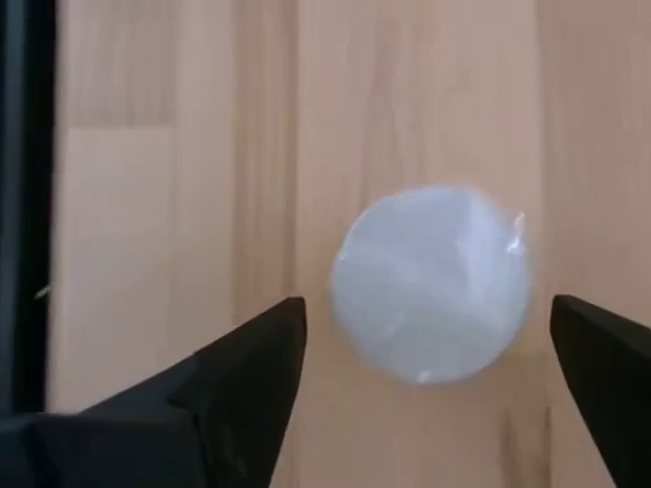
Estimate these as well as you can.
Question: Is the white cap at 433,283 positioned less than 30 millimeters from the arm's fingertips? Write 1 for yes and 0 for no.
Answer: 1

